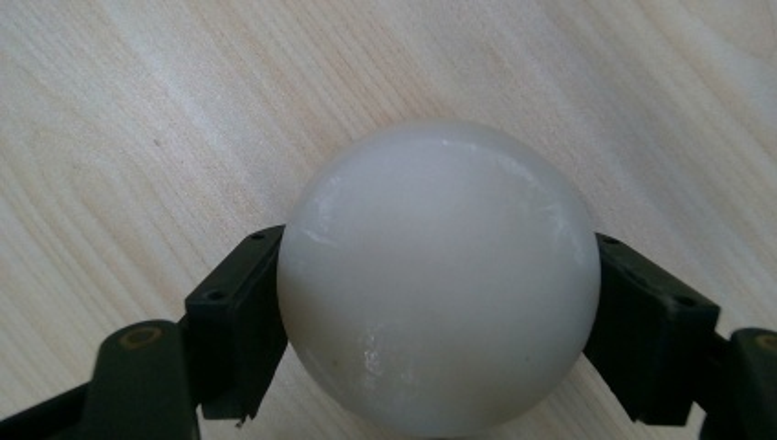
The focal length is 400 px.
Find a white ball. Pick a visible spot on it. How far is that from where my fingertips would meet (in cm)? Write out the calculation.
Where the fingertips would meet: at (419, 242), depth ~ 11.2 cm
White ball: at (438, 264), depth ~ 7.2 cm
Forward = object depth - fingertip depth = 7.2 - 11.2 = -4.0 cm
Right of the fingertips ~ 0.0 cm
Down from the fingertips ~ 0.2 cm
Straight-line distance = sqrt(forward**2 + right**2 + down**2) = sqrt((-4.0)**2 + 0.0**2 + 0.2**2) = 4.0 cm
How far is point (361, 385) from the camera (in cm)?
7.6
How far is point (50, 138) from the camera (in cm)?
10.9
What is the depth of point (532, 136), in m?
0.106
